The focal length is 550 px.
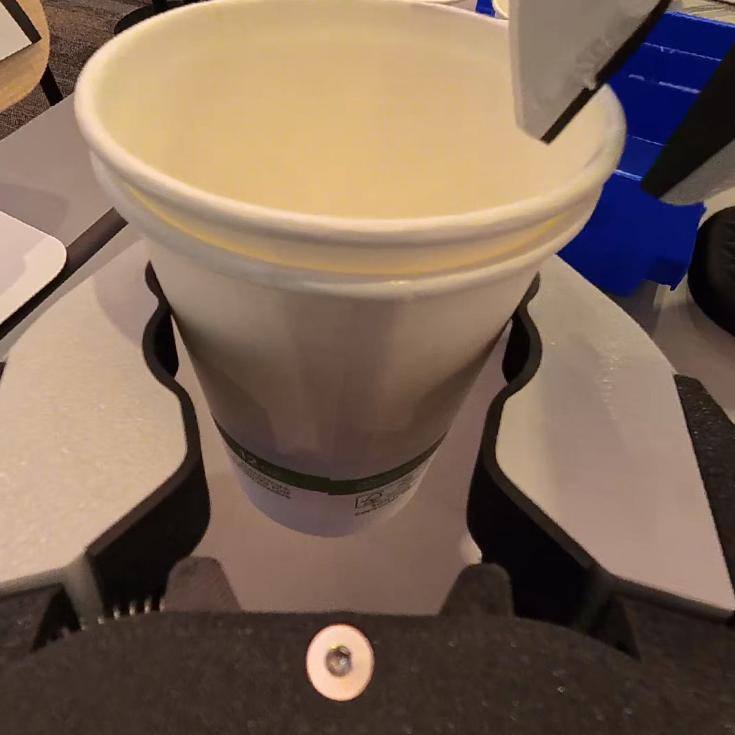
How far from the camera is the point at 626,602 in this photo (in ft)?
0.214

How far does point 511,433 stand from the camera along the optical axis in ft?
0.265

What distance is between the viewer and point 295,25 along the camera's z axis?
11.4 cm

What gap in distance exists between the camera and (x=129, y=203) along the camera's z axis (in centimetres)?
7.2

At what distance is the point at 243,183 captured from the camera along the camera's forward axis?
0.425 feet

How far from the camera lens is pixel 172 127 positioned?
10.5cm

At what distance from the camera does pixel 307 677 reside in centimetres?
5.4

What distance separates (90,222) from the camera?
405 mm

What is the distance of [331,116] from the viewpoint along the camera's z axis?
5.05 inches
